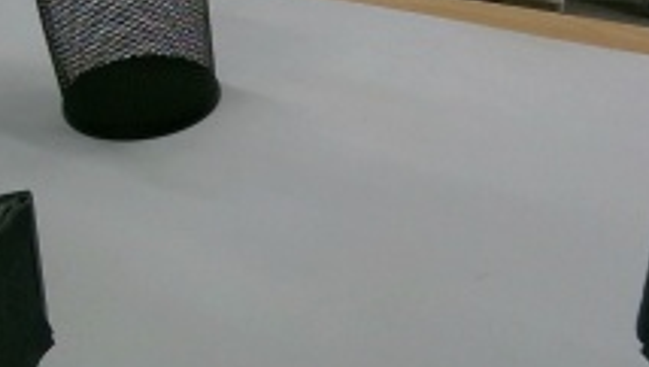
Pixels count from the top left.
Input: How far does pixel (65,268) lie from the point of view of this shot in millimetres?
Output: 243 mm
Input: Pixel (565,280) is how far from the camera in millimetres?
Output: 242 mm
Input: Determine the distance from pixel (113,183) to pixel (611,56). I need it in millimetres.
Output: 287 mm
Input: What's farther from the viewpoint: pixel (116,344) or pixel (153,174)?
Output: Pixel (153,174)
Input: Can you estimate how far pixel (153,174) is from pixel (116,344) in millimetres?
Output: 97 mm
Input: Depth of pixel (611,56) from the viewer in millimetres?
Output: 389 mm
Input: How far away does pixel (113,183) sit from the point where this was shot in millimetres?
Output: 287 mm
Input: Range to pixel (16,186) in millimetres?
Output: 283 mm
